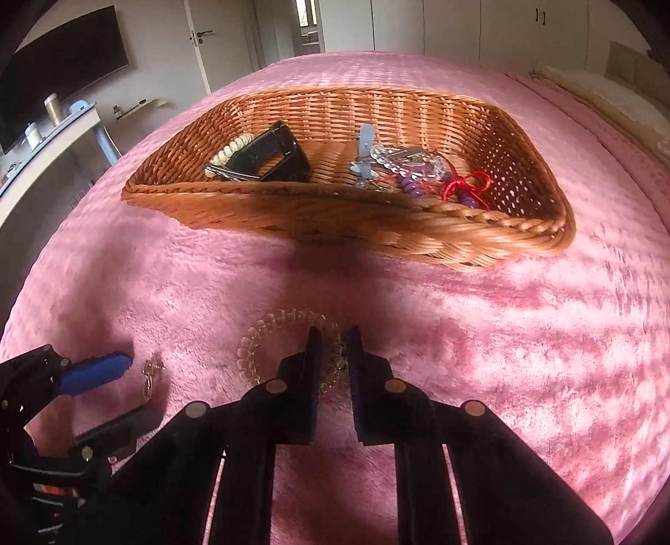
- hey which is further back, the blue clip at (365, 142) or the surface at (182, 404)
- the blue clip at (365, 142)
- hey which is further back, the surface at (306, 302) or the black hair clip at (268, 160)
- the black hair clip at (268, 160)
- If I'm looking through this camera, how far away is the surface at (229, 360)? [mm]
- 121 mm
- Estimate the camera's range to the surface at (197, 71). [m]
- 1.396 m
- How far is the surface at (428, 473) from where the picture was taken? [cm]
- 4.3 cm
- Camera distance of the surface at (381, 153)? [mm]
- 178 mm
